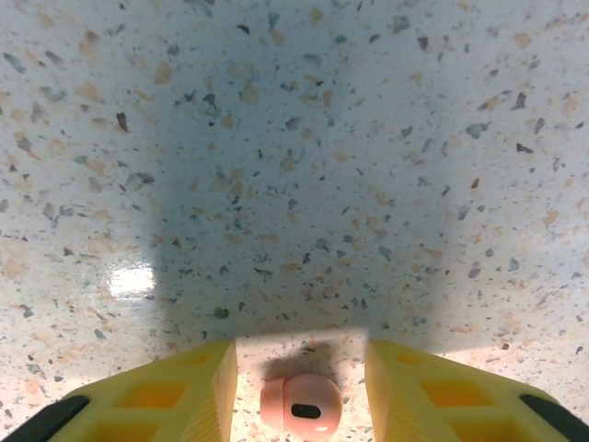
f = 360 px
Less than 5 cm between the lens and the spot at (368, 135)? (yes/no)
No.

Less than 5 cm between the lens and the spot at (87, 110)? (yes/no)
No.

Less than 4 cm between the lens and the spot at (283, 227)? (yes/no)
No.

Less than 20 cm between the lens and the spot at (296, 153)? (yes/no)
Yes.

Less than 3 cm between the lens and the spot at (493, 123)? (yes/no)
No.

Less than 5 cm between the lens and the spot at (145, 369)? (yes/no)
No.

